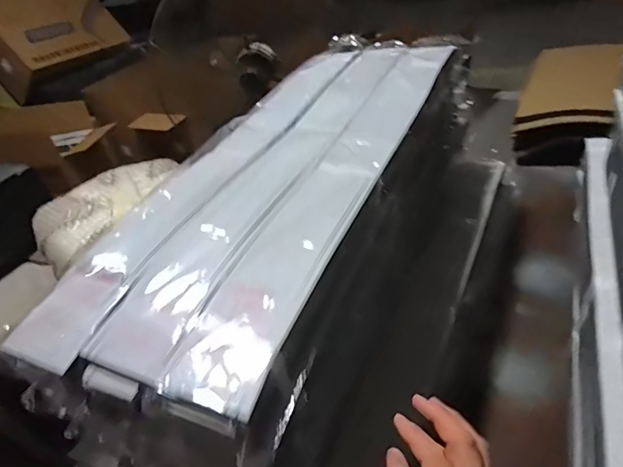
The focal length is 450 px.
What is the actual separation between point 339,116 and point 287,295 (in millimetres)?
479

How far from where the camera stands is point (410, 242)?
2.594 feet

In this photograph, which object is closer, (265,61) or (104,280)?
(104,280)

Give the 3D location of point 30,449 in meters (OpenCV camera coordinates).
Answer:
(-1.020, 0.784, 1.508)

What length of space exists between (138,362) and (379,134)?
53.0 centimetres

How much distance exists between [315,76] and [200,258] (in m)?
0.62

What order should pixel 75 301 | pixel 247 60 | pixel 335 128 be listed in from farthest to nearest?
pixel 247 60 > pixel 335 128 > pixel 75 301

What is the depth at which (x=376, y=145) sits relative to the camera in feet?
2.42

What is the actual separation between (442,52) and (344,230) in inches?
26.05

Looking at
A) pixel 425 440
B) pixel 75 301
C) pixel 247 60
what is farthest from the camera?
pixel 247 60

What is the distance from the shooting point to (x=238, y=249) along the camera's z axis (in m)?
0.54

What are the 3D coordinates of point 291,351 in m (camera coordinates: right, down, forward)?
(-0.019, 0.117, 0.433)

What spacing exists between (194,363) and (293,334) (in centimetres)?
10.1

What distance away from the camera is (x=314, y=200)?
24.54 inches

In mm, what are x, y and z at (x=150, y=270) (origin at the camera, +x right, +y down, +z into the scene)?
(-197, 46, 537)

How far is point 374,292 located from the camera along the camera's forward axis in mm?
634

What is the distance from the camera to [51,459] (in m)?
1.56

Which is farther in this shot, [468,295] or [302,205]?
[468,295]

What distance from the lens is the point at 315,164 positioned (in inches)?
28.09

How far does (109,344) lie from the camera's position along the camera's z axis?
17.98 inches

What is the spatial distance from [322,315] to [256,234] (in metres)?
0.13

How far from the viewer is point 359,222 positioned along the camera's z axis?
59.0 centimetres
